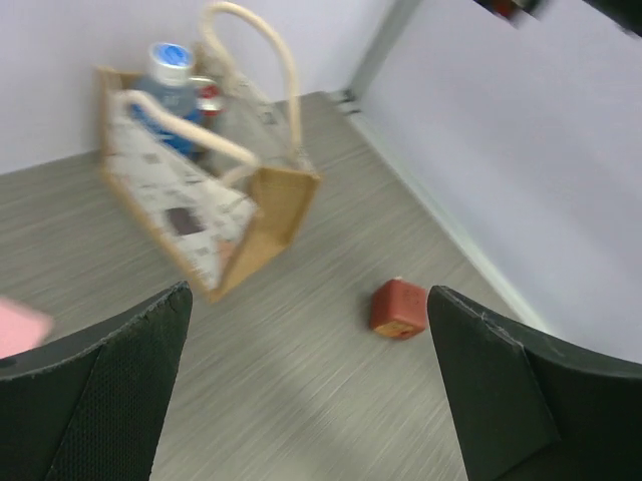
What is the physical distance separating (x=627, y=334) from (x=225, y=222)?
26.71 inches

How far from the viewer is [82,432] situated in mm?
77

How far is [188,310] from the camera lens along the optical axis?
0.145m

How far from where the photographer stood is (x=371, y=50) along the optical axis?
726mm

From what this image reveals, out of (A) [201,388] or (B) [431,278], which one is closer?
(A) [201,388]

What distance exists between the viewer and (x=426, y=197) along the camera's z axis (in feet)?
2.383

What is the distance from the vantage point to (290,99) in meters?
0.397

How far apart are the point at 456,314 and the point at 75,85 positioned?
1.510 ft

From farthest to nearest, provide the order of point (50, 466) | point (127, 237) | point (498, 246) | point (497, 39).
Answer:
point (498, 246)
point (497, 39)
point (127, 237)
point (50, 466)

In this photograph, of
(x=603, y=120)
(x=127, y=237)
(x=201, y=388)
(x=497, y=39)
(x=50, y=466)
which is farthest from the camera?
(x=497, y=39)

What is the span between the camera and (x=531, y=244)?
0.693 meters

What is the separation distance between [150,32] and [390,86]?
0.462m

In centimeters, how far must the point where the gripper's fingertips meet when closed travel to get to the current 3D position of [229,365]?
31.2

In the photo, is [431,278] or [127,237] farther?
[431,278]

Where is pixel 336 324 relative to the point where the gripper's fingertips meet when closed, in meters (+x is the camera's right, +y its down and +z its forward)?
(0.022, 0.085, 0.349)

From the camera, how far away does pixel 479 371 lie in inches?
4.12

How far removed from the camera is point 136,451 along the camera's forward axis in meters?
0.101

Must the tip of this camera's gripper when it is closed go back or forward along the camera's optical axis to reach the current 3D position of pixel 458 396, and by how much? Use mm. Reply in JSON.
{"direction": "back", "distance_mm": 30}

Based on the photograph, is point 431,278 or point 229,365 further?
point 431,278

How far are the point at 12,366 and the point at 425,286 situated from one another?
22.12 inches

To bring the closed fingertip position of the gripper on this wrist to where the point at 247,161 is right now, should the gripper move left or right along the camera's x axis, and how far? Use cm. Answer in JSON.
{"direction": "left", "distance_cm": 5.4}

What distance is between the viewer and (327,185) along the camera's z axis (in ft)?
1.999

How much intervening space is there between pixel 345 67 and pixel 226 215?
0.499 m

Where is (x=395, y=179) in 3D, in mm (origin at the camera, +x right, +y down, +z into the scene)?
(127, -109, 682)

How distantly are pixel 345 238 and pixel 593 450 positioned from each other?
1.670 feet

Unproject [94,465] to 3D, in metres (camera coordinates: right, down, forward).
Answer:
(-0.048, 0.047, 0.082)

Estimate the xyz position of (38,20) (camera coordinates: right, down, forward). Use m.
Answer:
(-0.247, -0.194, 0.341)
